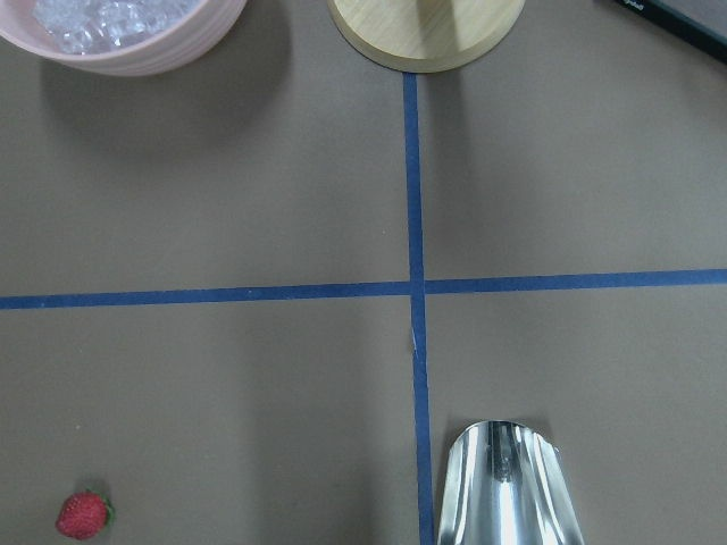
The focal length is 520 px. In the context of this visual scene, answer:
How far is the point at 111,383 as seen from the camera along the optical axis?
15.57 inches

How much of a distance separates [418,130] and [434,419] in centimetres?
21.0

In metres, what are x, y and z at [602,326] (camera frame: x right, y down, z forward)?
(0.166, 0.039, 0.365)

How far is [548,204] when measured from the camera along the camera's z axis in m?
0.37

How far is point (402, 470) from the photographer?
1.220 feet

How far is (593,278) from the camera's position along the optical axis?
14.44 inches

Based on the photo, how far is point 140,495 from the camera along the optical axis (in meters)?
0.39

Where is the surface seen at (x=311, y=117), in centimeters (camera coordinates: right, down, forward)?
(-3.9, -11.5, 39.3)

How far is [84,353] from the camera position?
399 mm

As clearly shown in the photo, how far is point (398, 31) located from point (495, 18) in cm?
7.0

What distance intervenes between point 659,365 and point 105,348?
15.81 inches

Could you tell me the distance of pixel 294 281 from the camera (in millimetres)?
387

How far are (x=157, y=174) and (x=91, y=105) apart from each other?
79mm

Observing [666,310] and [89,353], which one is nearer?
[666,310]

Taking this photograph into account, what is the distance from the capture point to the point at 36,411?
40.0 centimetres

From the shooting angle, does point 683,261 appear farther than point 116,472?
No

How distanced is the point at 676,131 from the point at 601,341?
6.18 inches

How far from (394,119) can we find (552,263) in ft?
0.51

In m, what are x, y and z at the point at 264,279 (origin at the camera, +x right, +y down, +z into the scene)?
(-0.074, 0.007, 0.389)

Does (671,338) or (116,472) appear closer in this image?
(671,338)

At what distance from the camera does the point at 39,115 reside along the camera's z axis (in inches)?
16.30
